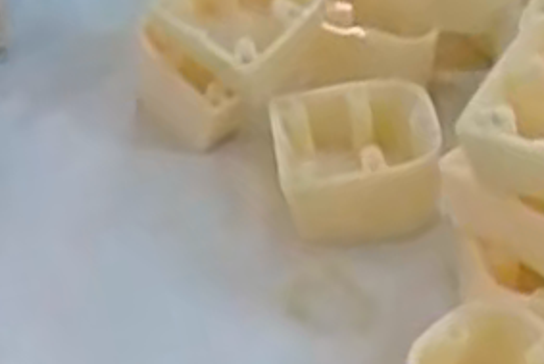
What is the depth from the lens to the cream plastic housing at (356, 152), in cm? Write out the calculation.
Edges: (273, 147), (442, 147)
True size across the line of sight ≈ 6.0 cm
Apparent size = 442 − 273 = 169 px
Focal length ≈ 1230 px
Distance from the camera = focal length × true size ÷ apparent size = 1230 × 6.0 ÷ 169 = 43.7 cm
